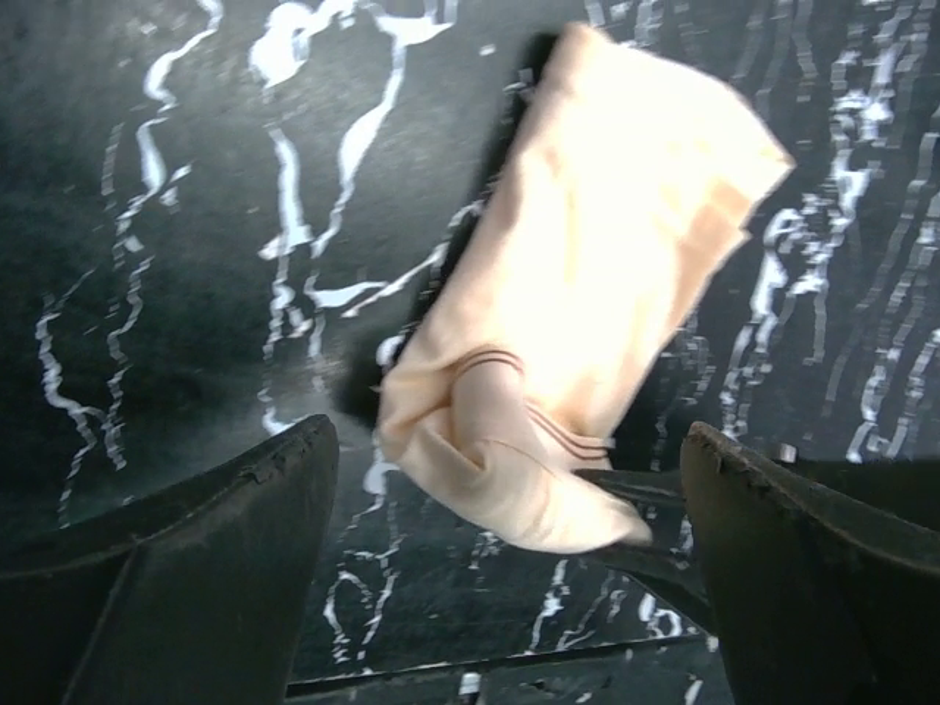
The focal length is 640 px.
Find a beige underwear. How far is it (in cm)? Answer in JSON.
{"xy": [595, 250], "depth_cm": 20.6}
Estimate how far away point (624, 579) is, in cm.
29.0
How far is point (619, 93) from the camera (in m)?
0.19
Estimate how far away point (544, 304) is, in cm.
19.9
